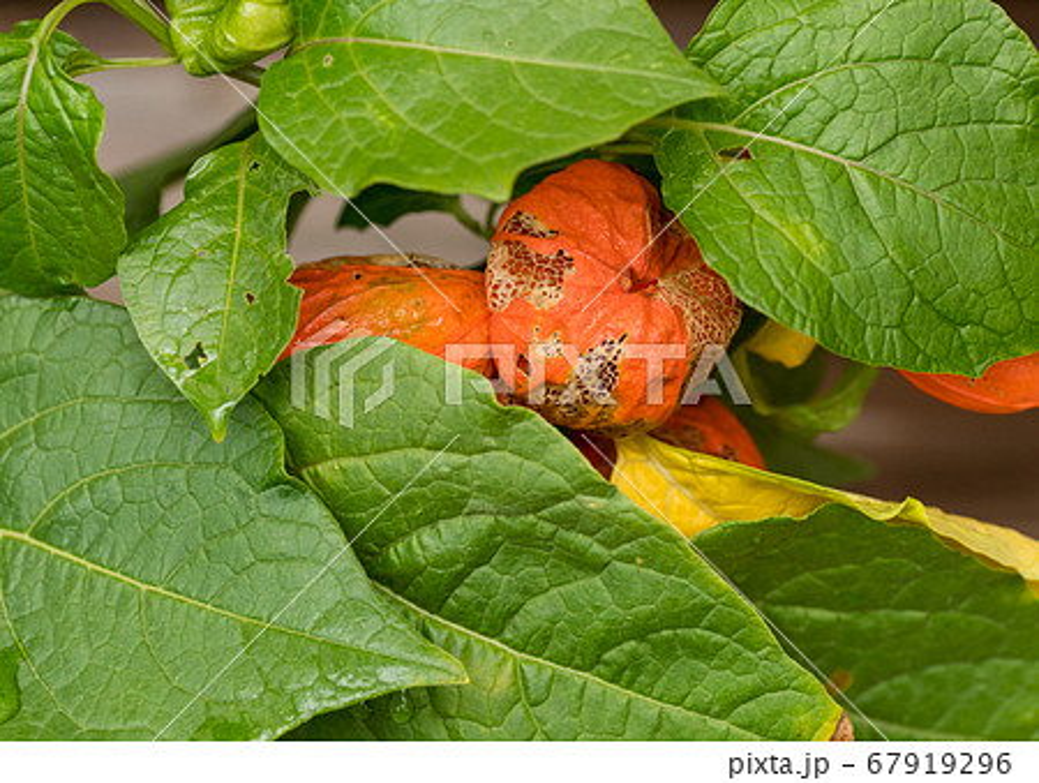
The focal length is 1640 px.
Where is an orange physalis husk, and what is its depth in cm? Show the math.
Pixel: (601, 301)
Endpoints: (566, 169), (636, 430)
Apparent span = √((636 − 566)² + (430 − 169)²) = 270 px
Physical span ≈ 4.8 cm
Distance = focal length × physical span / apparent span = 1640 × 4.8 / 270 = 29.2 cm
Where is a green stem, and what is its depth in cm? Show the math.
Pixel: (118, 65)
Endpoints: (68, 70), (178, 61)
Apparent span = √((178 − 68)² + (70 − 61)²) = 110 px
Physical span ≈ 2.0 cm
Distance = focal length × physical span / apparent span = 1640 × 2.0 / 110 = 29.8 cm
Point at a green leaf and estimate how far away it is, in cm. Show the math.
Pixel: (525, 567)
Endpoints: (271, 377), (816, 737)
Apparent span = √((816 − 271)² + (737 − 377)²) = 653 px
Physical span ≈ 11.3 cm
Distance = focal length × physical span / apparent span = 1640 × 11.3 / 653 = 28.4 cm
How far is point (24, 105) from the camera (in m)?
0.278
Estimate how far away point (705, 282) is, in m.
0.297
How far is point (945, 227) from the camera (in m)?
0.282
